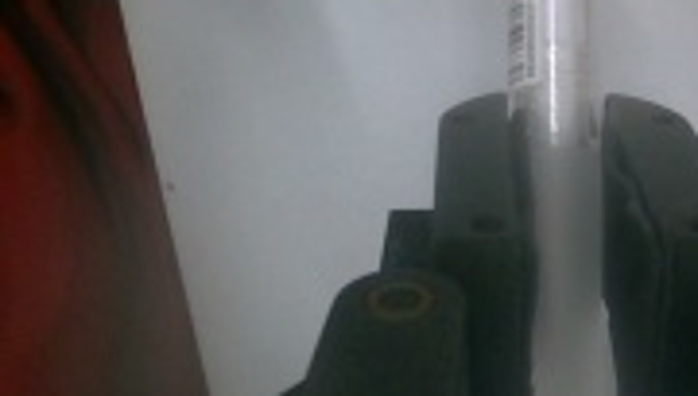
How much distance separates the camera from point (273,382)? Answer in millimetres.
186 millimetres
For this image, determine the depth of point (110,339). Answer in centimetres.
28.3 centimetres
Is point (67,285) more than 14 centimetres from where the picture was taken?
yes
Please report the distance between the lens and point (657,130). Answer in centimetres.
8.8 centimetres
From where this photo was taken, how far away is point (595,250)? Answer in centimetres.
8.8 centimetres
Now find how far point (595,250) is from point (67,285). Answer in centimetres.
22.7 centimetres
